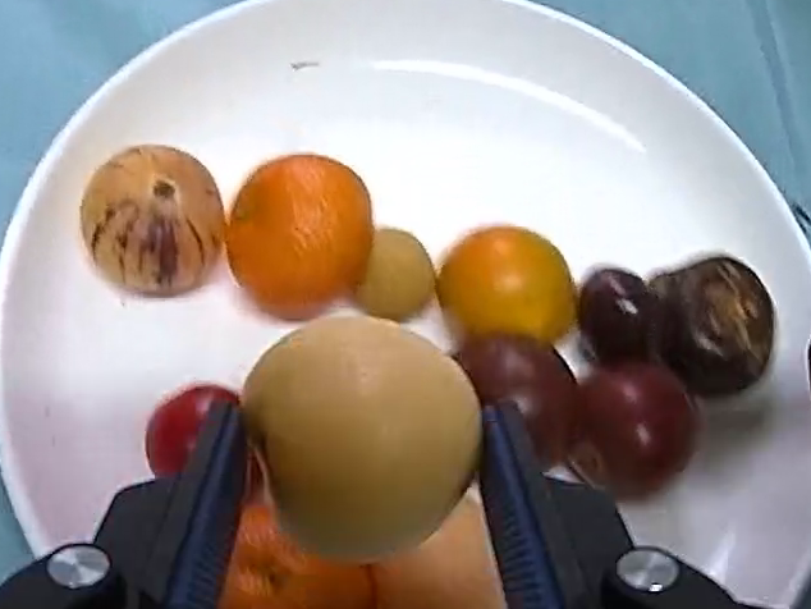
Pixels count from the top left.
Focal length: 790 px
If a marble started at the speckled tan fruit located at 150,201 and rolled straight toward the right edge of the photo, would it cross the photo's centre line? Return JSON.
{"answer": "yes"}
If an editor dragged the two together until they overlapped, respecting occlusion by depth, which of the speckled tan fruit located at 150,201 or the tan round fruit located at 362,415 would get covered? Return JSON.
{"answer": "the speckled tan fruit"}
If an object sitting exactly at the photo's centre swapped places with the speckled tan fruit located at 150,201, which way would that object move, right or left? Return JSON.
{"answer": "left"}
